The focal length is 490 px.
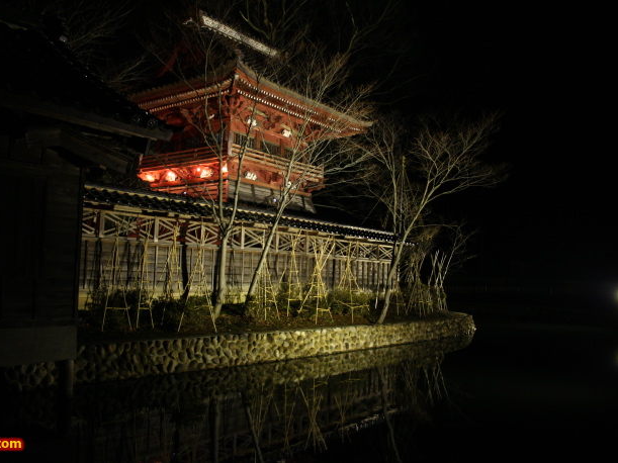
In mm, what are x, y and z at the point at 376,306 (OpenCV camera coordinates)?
(2772, 3085, 20023)

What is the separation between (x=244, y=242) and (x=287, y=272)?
2.50m

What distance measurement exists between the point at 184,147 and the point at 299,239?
295 inches

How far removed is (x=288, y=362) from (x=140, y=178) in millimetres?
13659

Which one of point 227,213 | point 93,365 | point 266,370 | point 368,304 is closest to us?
point 93,365

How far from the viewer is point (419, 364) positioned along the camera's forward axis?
1424cm

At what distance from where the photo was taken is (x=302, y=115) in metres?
22.0

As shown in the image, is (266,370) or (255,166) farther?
(255,166)

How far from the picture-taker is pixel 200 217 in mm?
15712

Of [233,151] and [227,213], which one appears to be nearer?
[227,213]

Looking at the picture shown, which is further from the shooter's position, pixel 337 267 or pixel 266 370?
pixel 337 267

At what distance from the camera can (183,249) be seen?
50.4 ft

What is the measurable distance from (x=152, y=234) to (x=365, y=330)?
758 cm

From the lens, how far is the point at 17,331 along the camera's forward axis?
721 centimetres

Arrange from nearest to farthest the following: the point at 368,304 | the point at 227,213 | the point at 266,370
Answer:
the point at 266,370 → the point at 227,213 → the point at 368,304

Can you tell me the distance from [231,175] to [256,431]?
13.7 m

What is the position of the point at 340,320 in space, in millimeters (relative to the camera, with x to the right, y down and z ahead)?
(1078, 3082, 16803)

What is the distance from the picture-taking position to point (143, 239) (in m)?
14.2

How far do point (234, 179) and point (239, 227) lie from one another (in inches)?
163

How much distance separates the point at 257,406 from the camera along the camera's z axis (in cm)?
904

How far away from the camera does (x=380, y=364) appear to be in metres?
14.0

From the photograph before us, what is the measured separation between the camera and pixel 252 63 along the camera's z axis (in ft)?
60.4

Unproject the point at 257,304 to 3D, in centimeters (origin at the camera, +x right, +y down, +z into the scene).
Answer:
(-156, 222, 1473)
